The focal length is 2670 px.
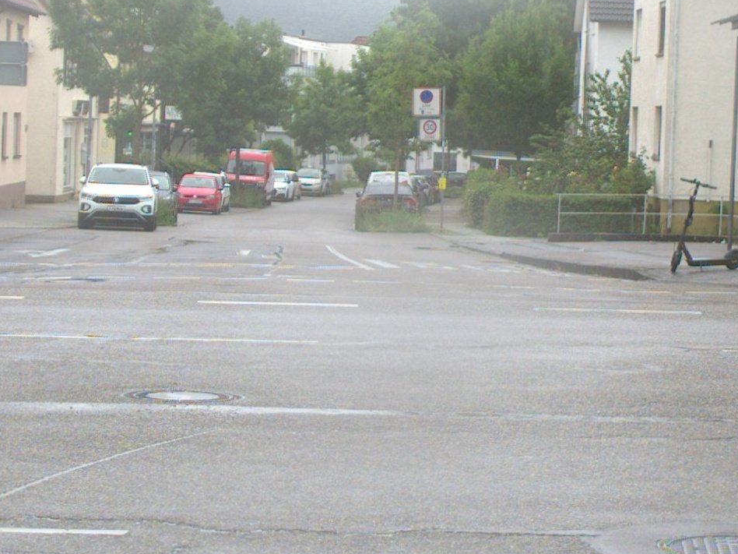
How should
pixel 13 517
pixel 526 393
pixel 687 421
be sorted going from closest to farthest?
pixel 13 517 < pixel 687 421 < pixel 526 393

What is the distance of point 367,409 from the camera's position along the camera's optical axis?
16.8 m

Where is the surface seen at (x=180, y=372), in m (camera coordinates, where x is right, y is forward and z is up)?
(-1.28, 18.09, -0.65)

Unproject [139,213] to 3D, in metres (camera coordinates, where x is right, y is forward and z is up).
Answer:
(-5.32, 61.71, 1.47)

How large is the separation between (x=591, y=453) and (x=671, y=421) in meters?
1.84

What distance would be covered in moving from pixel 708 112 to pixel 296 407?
2151 inches

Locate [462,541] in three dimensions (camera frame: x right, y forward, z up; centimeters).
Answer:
(41, 1159, -114)

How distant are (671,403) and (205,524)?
5904 mm

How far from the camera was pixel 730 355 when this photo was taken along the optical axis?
20.2 metres

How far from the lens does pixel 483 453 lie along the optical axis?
47.3 ft

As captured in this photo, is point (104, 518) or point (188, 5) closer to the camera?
point (104, 518)

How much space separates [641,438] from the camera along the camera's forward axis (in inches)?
604

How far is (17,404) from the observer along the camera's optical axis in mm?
16329

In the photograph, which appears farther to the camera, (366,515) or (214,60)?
(214,60)

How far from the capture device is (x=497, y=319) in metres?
22.5

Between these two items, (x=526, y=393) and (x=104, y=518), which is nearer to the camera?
(x=104, y=518)

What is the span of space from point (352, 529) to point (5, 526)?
5.10ft

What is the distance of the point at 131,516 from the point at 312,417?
4098mm

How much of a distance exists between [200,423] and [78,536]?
3851 mm

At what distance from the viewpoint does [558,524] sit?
40.1ft

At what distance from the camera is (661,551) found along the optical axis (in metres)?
11.5

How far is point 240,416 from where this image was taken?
15978 millimetres

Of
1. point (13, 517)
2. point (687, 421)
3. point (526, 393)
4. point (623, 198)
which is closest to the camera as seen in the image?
point (13, 517)
